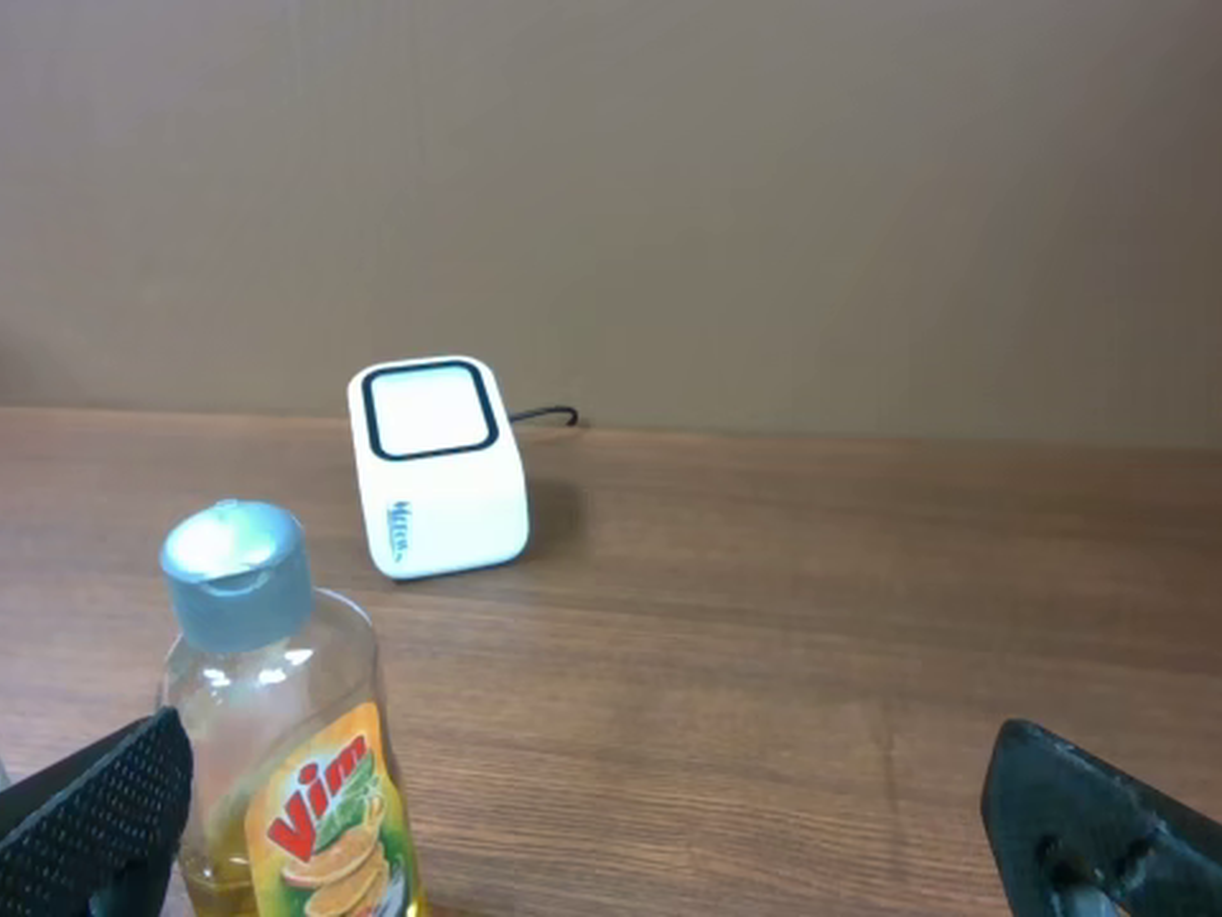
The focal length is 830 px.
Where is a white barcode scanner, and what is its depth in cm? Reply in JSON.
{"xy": [434, 444], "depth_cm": 46.4}
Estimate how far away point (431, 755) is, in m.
0.343
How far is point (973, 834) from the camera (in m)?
0.304
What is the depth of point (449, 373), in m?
0.509
